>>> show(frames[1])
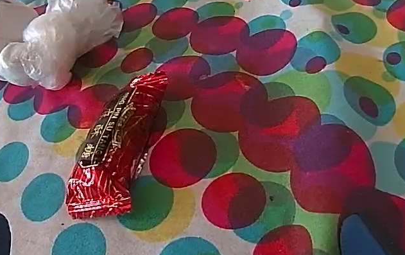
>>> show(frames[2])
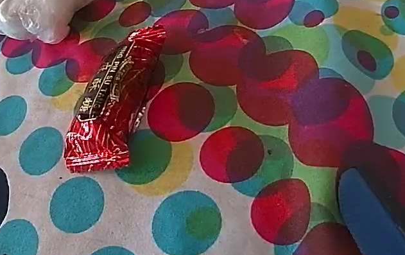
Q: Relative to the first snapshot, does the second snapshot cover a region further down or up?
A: down
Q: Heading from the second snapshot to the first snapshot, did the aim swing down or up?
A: up
